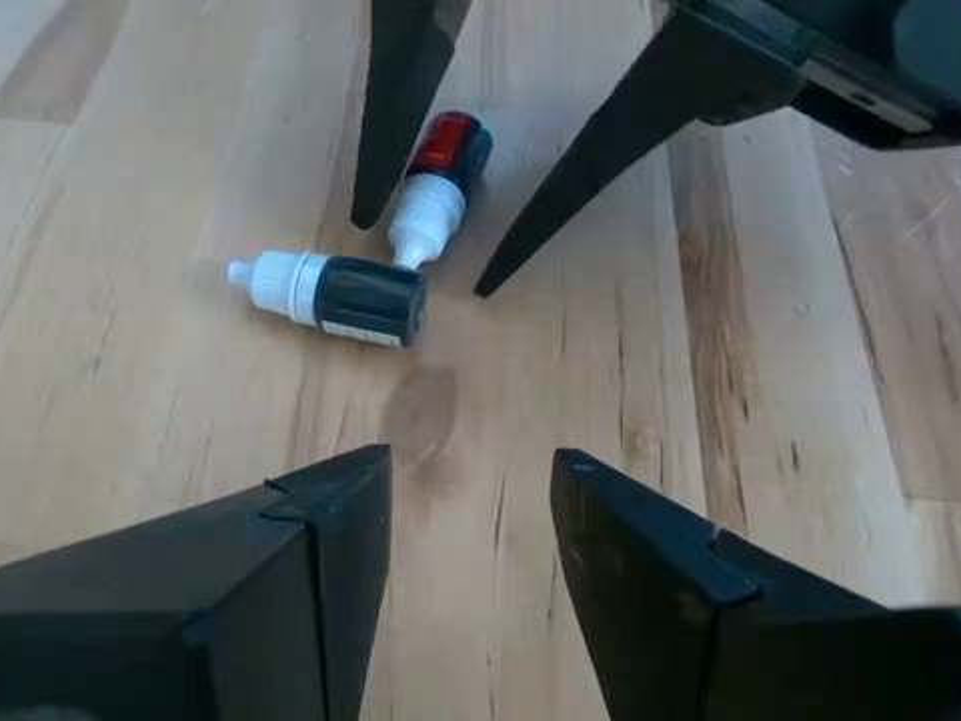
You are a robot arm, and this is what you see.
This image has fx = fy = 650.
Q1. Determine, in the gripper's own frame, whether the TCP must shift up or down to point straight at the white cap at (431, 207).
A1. Go up.

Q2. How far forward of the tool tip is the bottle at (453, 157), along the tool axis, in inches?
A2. It's 3.4in.

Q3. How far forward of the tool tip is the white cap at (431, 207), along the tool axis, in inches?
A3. It's 2.8in.

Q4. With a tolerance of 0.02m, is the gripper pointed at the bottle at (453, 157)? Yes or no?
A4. No

